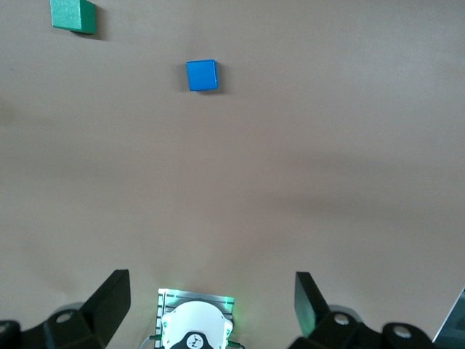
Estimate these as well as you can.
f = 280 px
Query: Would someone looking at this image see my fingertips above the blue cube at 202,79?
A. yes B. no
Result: B.
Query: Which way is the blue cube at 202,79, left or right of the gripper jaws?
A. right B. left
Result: B.
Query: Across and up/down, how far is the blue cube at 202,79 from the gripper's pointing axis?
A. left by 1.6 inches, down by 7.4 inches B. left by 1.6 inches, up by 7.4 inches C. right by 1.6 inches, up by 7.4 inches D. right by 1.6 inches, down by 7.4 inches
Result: B.
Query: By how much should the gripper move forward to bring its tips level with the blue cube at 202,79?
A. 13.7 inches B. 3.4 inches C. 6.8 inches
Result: A.
